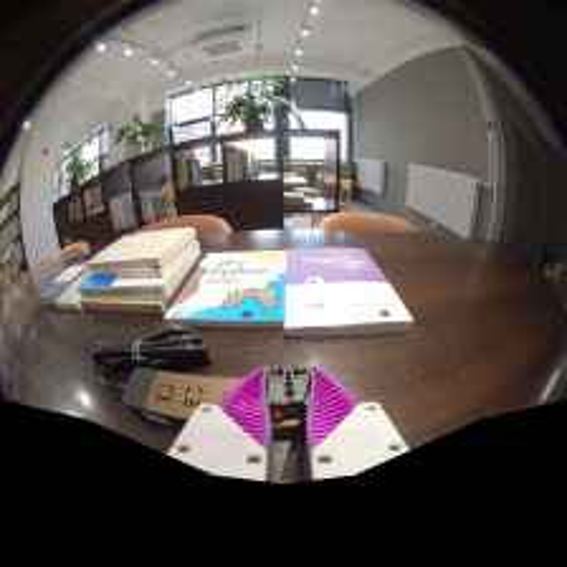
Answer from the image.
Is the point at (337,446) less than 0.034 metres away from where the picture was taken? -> Nope
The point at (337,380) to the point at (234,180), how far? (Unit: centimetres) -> 144.0
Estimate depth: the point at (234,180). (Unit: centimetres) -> 136.3
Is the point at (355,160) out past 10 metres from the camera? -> Nope
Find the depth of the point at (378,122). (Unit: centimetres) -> 343.3
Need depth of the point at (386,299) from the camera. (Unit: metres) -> 0.343
